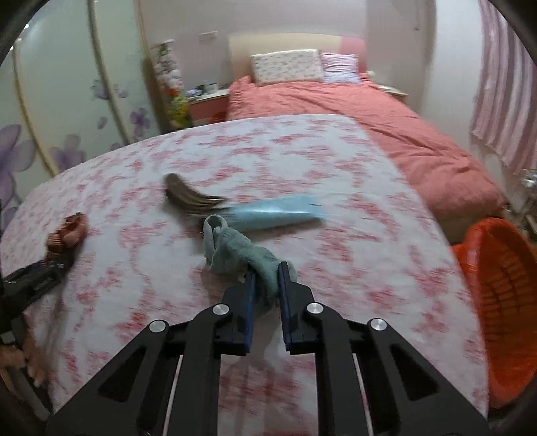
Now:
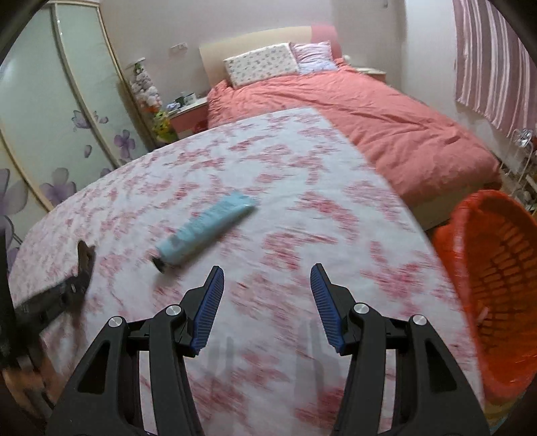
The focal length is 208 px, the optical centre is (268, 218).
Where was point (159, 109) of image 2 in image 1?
[179, 93]
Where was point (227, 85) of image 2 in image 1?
[250, 80]
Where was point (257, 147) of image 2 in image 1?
[301, 144]
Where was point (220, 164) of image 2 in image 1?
[264, 153]
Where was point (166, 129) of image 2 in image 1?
[183, 114]
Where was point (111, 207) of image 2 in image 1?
[135, 178]
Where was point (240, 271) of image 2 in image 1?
[297, 258]
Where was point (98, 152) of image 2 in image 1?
[112, 125]
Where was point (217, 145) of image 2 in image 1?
[259, 134]
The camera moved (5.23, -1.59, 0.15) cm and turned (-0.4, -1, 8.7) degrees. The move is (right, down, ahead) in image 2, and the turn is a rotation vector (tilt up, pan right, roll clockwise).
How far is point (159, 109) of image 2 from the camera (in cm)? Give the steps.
In image 1: (179, 93)
Lens distortion: too large to triangulate
Depth by eye: about 167.3 cm
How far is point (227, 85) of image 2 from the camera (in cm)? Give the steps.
In image 1: (250, 80)
Lens distortion: too large to triangulate
Depth by eye: about 162.5 cm
